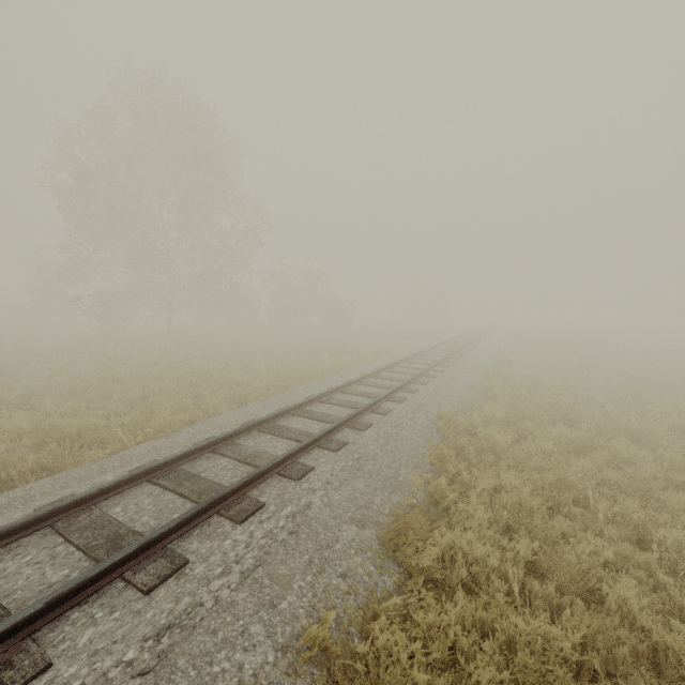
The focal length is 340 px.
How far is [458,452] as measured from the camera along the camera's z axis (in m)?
7.48

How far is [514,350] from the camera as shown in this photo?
22453mm

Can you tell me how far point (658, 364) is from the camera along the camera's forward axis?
59.2 feet

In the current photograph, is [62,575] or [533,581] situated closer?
[62,575]

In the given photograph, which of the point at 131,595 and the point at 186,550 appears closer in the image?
the point at 131,595

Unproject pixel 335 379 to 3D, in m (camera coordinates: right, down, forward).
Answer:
(-0.27, 1.41, 13.06)

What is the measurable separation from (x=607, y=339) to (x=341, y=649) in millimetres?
34344

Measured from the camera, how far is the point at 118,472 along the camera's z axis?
5.62 metres

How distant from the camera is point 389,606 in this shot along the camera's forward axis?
3.61m

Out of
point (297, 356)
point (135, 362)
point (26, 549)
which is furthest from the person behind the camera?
point (297, 356)

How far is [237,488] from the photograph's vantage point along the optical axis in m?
4.89

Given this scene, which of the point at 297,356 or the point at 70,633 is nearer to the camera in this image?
the point at 70,633

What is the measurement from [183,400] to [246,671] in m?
7.36

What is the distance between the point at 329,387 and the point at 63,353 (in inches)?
586

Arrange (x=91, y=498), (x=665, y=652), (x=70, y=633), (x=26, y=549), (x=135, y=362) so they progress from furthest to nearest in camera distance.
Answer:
(x=135, y=362), (x=91, y=498), (x=26, y=549), (x=665, y=652), (x=70, y=633)

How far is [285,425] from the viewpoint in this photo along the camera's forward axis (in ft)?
25.7

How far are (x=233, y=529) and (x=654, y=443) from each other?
9341mm

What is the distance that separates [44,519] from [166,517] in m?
1.40

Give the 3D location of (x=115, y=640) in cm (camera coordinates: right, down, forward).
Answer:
(-193, 253, 291)

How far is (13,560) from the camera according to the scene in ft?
12.3

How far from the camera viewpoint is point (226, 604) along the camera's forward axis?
11.3 ft
